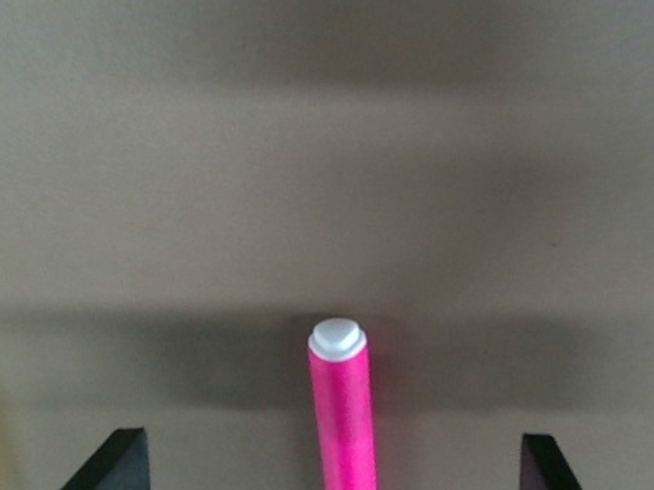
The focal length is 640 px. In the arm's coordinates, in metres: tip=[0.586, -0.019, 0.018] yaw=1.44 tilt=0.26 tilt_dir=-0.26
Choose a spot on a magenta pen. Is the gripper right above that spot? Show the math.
Magenta pen: pixel (339, 361)
Where the gripper would land: (344, 412)
Error right in the picture ≈ 0.000 m
Error up in the picture ≈ 0.017 m
Picture right, in the arm's axes = (cos(yaw), sin(yaw)) = (cos(1.44), sin(1.44)) = (0.130, 0.991)
Picture up, in the arm's axes = (-sin(yaw), cos(yaw)) = (-0.991, 0.130)
Move = error right · picture right + error up · picture up = 0.000 · (0.130, 0.991) + 0.017 · (-0.991, 0.130) = (-0.017, 0.002) m
Target = tip + move = (0.586, -0.019) + (-0.017, 0.002) = (0.569, -0.017) m
Length of the move = √((-0.017)² + 0.002²) = 0.017 m
Lined up (within 0.02 m)? 0.017 < 0.02, so yes
